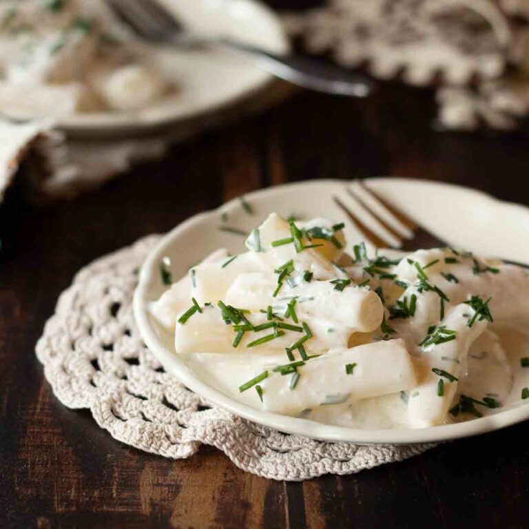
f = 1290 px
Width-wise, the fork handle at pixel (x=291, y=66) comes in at 1.5 cm.
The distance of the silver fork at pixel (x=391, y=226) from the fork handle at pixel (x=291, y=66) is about 16.6 cm.
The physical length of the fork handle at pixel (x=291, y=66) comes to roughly 11.3 cm.
